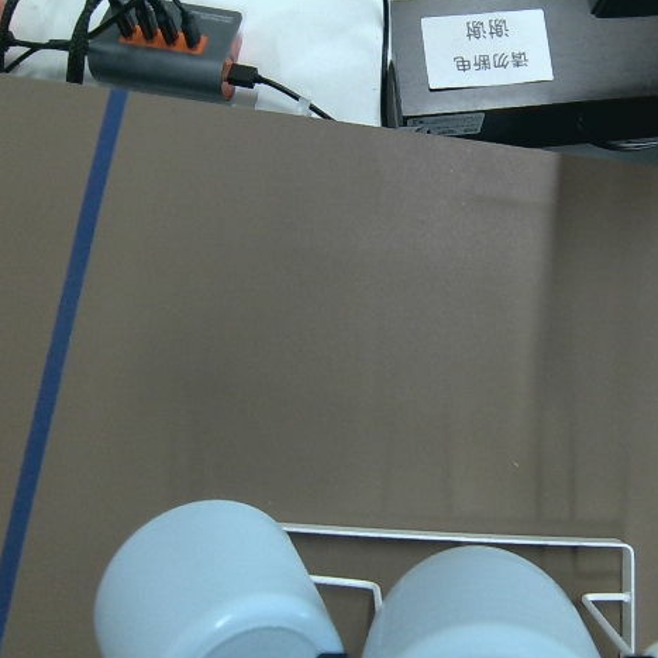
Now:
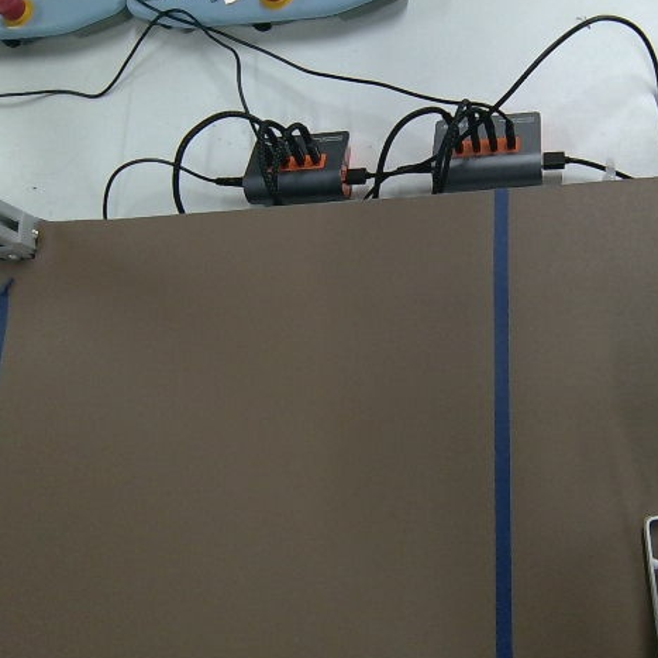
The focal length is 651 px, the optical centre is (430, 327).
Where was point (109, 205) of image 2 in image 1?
out of view
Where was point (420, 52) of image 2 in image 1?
out of view
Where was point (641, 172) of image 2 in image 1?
[346, 114]
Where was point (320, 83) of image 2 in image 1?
out of view
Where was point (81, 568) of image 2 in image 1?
out of view
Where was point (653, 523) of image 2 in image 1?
hidden
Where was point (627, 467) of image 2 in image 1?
[187, 457]
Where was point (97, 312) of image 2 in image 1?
out of view
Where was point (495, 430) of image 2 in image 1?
[40, 390]
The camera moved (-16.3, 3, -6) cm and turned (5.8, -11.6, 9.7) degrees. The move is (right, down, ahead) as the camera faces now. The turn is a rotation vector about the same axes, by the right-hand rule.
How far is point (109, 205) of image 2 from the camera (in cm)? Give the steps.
Match in image 1: out of view, so can't triangulate
Estimated depth ≈ 65.4 cm
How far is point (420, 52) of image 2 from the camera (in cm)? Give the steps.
Match in image 1: out of view, so can't triangulate
Estimated depth ≈ 62.4 cm
